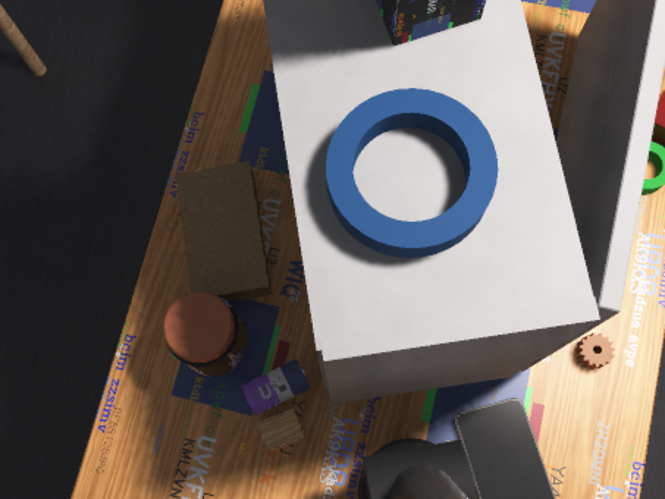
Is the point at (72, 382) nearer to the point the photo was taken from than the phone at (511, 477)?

No.

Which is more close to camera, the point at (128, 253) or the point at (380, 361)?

The point at (380, 361).

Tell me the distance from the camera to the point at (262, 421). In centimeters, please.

About 77.9 cm.

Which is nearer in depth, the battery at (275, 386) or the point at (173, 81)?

The battery at (275, 386).

